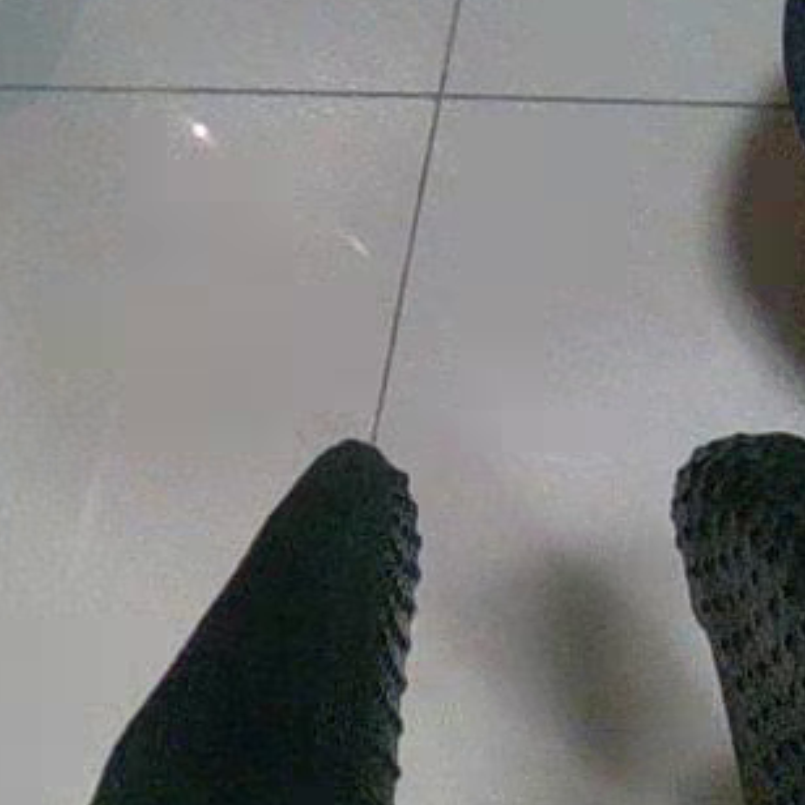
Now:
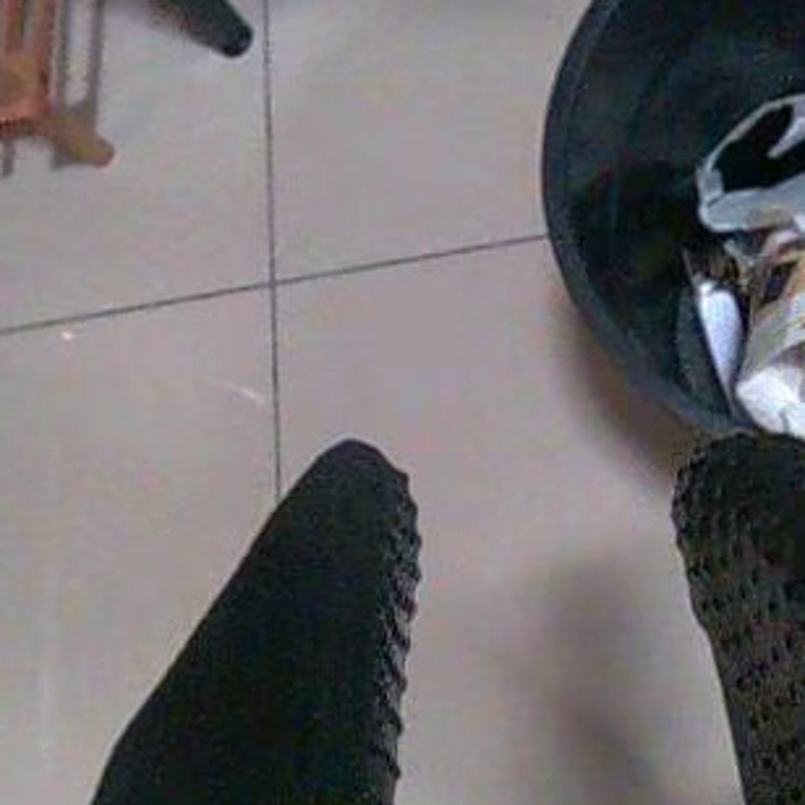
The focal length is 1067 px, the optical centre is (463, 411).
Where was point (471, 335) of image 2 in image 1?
[627, 186]
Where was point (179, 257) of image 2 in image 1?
[351, 52]
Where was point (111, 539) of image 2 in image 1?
[226, 310]
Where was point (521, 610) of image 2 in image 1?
[616, 460]
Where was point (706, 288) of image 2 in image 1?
out of view
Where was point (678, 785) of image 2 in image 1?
hidden
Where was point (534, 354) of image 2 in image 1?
[686, 217]
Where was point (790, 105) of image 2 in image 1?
out of view
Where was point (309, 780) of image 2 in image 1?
on the gripper
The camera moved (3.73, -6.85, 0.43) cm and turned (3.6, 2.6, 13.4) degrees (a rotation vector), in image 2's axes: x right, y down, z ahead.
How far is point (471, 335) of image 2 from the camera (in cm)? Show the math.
In image 1: (627, 186)
Lens distortion: small
Without the rotation = (627, 186) rotated by (-3.6, -2.6, -13.4) degrees = (529, 230)
Parallax in y = 230 - 335 = -105 px
Pixels from centre = 230 - 411 = -181 px
Depth = (focal length * move down - pixels from centre * move ahead) / parallax = (1067 * (-6.85) - (-181) * 0.43) / (-105) = (-7308.95 - (-77.83)) / (-105) = -7231.12 / (-105) = 68.9 cm
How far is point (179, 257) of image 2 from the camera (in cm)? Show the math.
In image 1: (351, 52)
Lens distortion: small
Without the rotation = (351, 52) rotated by (-3.6, -2.6, -13.4) degrees = (233, 163)
Parallax in y = 163 - 257 = -94 px
Pixels from centre = 163 - 411 = -248 px
Depth = (focal length * move down - pixels from centre * move ahead) / parallax = (1067 * (-6.85) - (-248) * 0.43) / (-94) = (-7308.95 - (-106.64)) / (-94) = -7202.31 / (-94) = 76.6 cm
